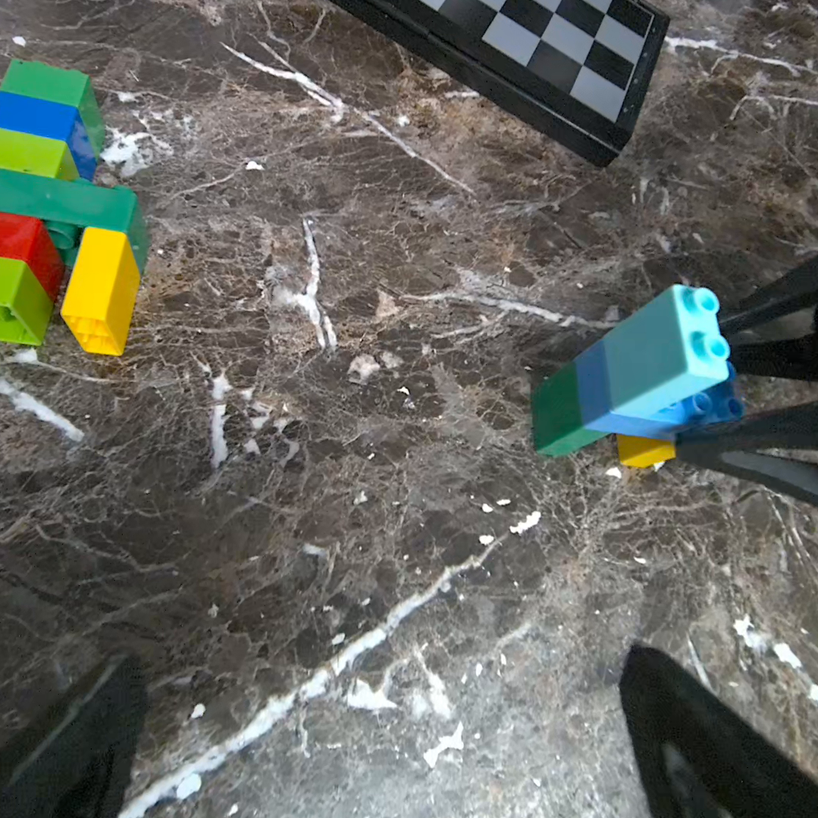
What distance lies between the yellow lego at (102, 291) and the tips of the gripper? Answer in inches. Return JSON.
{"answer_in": 6.6}
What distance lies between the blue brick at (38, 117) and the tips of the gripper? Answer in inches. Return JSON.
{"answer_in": 9.6}
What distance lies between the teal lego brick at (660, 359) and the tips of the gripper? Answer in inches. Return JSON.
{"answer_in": 5.5}
